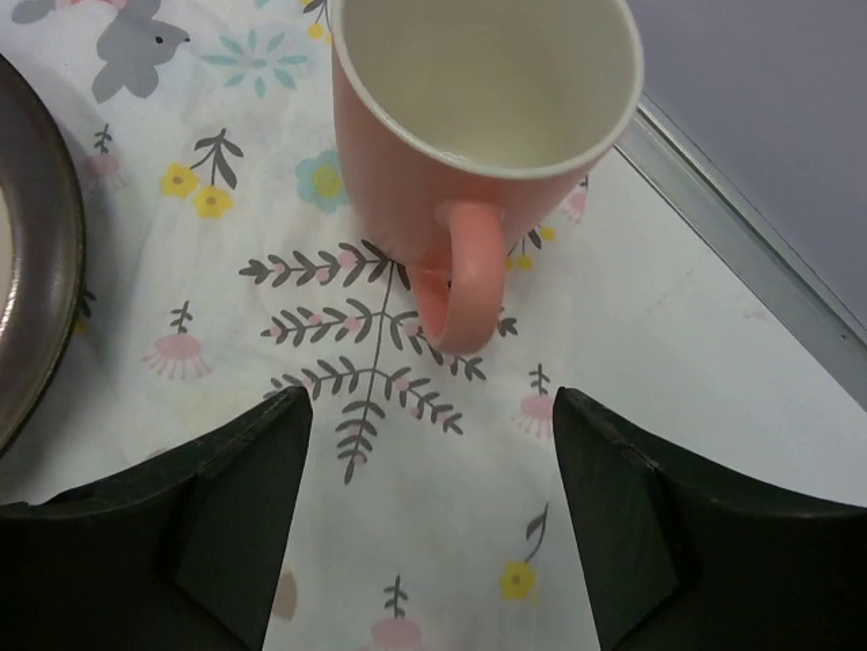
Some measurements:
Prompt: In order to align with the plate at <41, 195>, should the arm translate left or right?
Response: left

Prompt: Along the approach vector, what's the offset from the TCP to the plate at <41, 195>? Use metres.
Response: 0.069m

